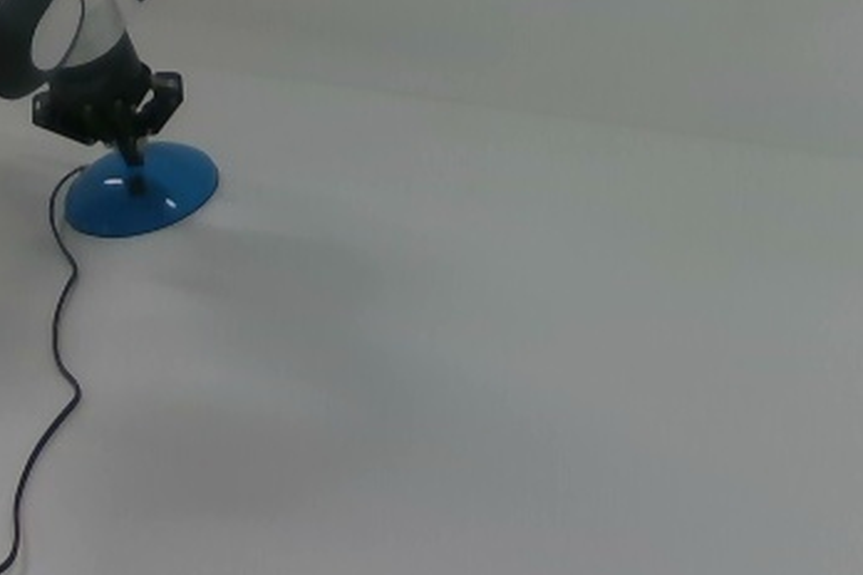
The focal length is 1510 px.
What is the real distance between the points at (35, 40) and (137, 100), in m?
0.229
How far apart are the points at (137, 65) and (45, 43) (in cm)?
18.7
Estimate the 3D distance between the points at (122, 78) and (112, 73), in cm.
1.4
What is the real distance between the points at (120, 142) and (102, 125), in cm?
3.9
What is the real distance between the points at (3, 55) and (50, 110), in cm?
24.8
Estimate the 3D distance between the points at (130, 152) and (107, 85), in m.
0.130
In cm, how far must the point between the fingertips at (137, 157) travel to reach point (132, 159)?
1.3
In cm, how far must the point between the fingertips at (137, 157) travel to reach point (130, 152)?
1.8
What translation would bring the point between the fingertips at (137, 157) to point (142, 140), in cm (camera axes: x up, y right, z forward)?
1.5, 1.2, -2.9
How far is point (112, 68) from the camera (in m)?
1.213
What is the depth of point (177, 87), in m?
1.284
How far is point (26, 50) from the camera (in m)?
1.044
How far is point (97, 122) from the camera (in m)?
1.283
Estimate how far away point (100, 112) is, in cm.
127.4
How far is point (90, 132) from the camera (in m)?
1.305
